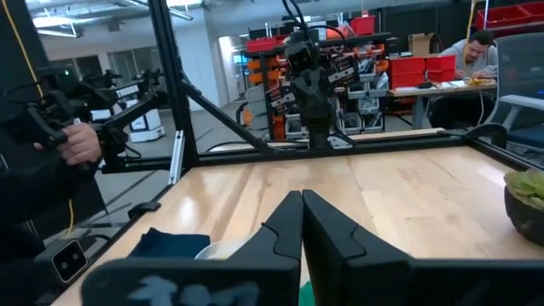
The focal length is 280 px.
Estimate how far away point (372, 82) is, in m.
2.098
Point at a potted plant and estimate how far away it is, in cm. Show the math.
Position in the image: (524, 189)
Edge pixels: (524, 172), (524, 235)
Size in pixels = 235 - 172 = 63 px
Real size: about 7.8 cm
Depth = focal length * real size / size in pixels = 280 * 7.8 / 63 = 34.7 cm
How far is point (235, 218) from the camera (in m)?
0.474
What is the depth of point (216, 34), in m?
4.805
